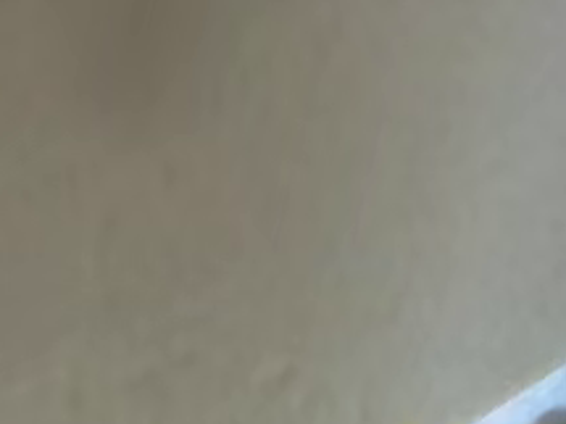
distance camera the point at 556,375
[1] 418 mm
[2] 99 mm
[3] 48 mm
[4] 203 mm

1

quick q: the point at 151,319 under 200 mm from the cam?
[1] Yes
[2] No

1

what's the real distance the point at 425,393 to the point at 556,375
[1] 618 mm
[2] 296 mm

2

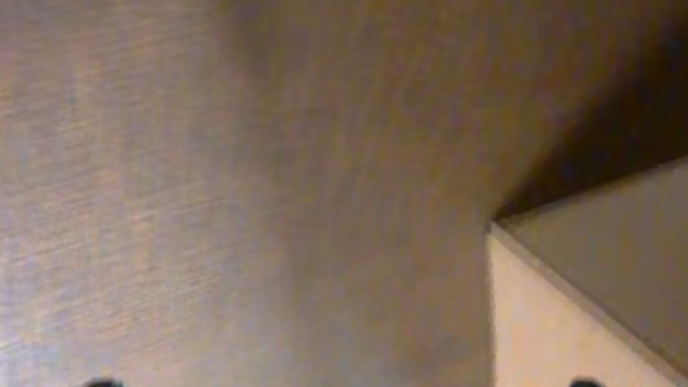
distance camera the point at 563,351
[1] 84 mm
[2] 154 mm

2

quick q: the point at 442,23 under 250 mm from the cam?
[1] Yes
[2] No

1

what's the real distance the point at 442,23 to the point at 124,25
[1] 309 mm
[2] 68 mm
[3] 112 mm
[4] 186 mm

2

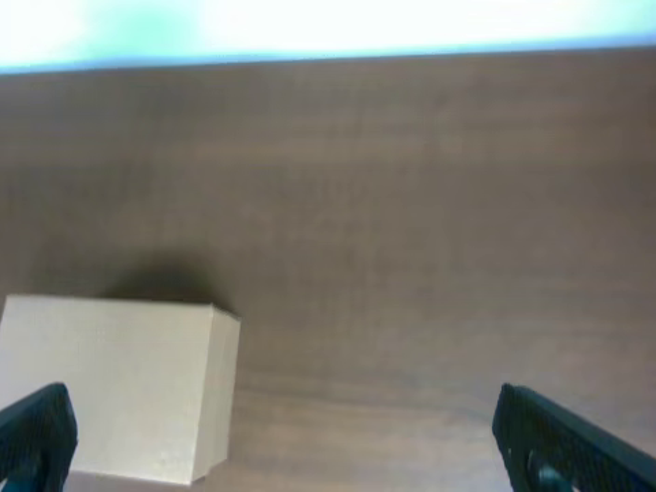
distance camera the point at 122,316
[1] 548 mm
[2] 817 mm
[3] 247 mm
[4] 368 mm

4

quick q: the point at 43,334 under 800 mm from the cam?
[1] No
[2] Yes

2

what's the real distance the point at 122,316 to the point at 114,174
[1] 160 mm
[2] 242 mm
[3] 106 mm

2

